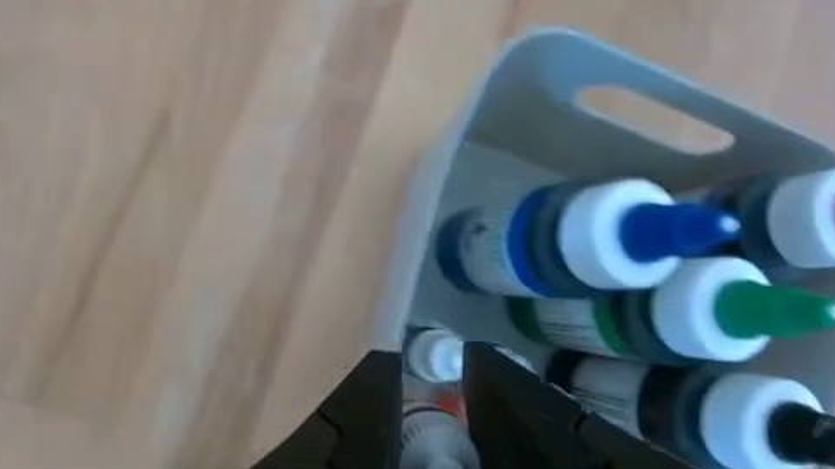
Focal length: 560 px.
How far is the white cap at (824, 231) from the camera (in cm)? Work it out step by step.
Real size ≈ 2.6 cm
Opposite edges: (815, 173), (830, 267)
Size in pixels = √((830 − 815)² + (267 − 173)²) = 95 px
Depth = focal length × real size ÷ size in pixels = 560 × 2.6 ÷ 95 = 15.3 cm
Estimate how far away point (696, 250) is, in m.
0.126
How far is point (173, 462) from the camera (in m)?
0.199
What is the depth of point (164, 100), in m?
0.205
